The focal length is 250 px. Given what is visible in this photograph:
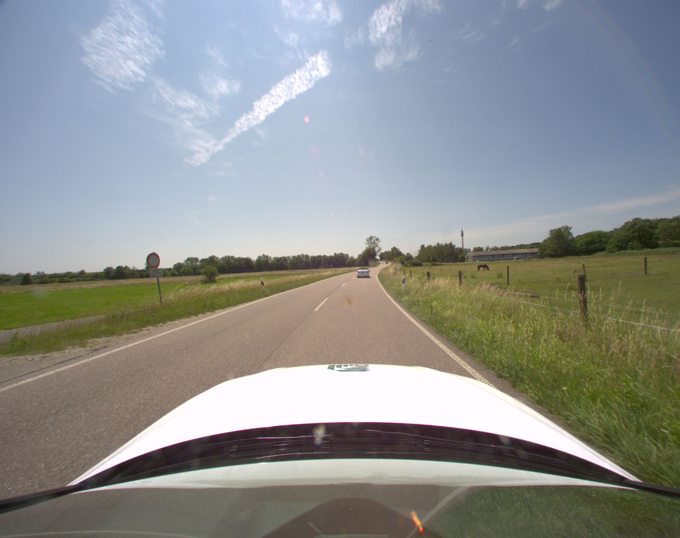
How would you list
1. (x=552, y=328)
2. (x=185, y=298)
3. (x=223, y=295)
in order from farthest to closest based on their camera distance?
(x=223, y=295), (x=185, y=298), (x=552, y=328)

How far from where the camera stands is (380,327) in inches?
258

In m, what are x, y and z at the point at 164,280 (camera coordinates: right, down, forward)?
(-51.23, 3.79, 72.44)

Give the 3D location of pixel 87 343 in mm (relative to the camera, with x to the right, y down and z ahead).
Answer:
(-5704, 1673, 5643)

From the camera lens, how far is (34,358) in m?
4.80

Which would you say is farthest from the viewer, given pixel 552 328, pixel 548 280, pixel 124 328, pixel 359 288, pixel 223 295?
pixel 548 280

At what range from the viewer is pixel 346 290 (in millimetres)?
17171

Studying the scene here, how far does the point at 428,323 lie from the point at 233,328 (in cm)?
524

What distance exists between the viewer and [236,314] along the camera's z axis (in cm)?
887

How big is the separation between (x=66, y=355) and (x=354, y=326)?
580 cm

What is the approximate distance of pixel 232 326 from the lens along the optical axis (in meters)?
6.93

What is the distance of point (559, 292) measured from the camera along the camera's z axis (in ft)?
45.4

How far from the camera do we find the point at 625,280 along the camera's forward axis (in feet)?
59.9

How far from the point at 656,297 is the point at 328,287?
1684 centimetres

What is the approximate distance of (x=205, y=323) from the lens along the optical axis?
287 inches

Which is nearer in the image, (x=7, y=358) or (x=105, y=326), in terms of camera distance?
(x=7, y=358)

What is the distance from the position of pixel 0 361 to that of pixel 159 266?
5.31 m

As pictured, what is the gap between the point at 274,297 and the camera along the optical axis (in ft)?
44.7

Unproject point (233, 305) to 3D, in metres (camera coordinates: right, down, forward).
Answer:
(-4.81, 1.65, 11.03)

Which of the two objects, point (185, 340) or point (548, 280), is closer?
point (185, 340)

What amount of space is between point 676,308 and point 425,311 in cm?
867

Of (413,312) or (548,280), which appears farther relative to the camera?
(548,280)

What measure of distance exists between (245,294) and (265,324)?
22.6 ft
